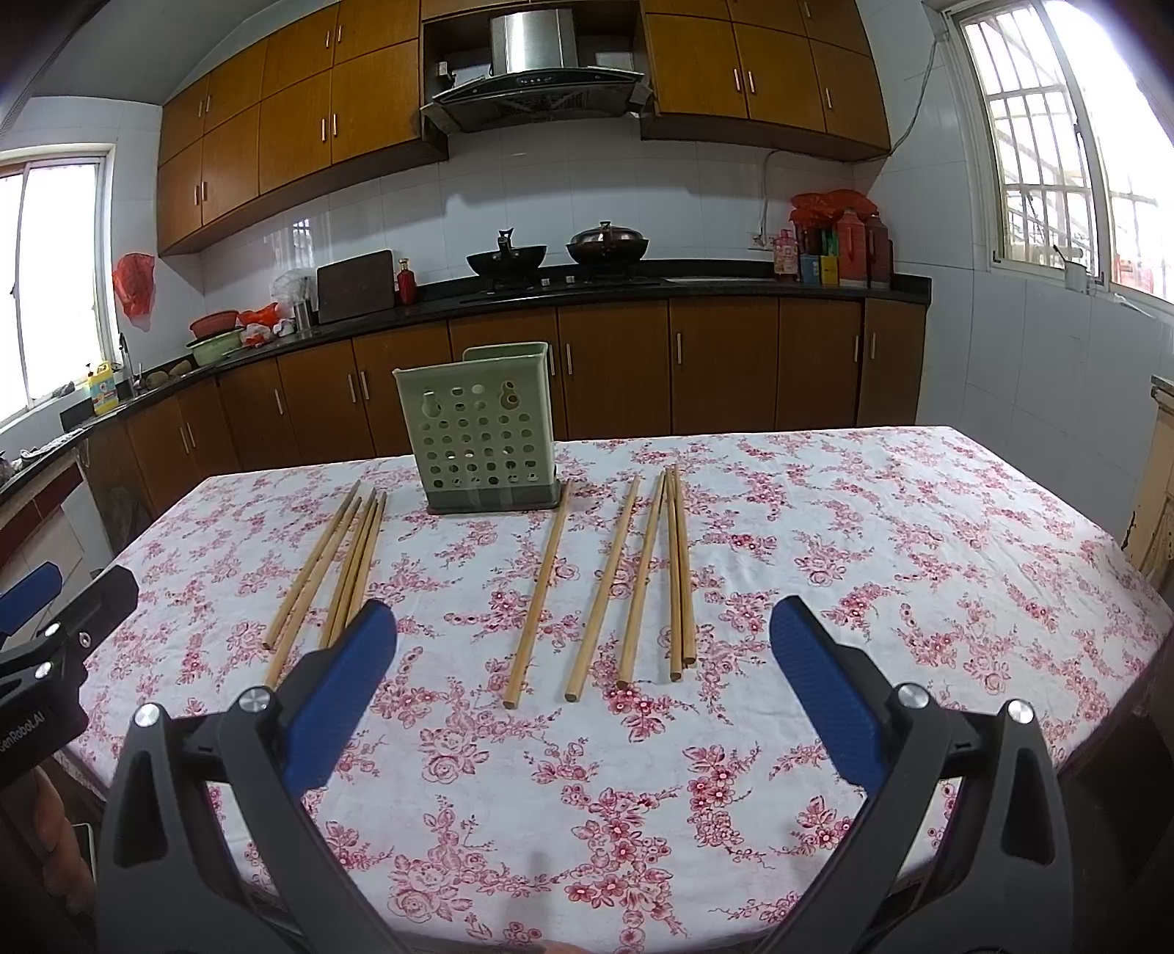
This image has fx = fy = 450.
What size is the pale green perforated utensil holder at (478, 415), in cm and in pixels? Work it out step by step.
Physical size ≈ 15.6 cm
Opposite edges: (470, 347), (483, 511)
Size in pixels = sqrt((483 - 470)^2 + (511 - 347)^2) = 165 px
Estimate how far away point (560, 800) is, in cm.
17.1
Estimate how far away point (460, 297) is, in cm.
172.9
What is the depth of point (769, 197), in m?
1.740
